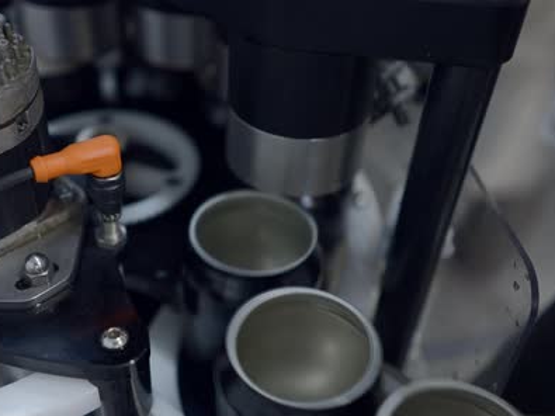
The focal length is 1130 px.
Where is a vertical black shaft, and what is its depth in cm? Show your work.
Pixel: (429, 200)
Opposite edges: (387, 360), (468, 68)
Apparent size = √((468 - 387)² + (360 - 68)²) = 303 px
Real size ≈ 21.5 cm
Distance = focal length · real size / apparent size = 1130 · 21.5 / 303 = 80.2 cm
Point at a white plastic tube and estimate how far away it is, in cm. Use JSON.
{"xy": [14, 412], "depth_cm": 72.1}
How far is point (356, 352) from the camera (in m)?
0.816
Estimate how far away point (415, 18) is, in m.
0.696
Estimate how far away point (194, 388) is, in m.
0.891
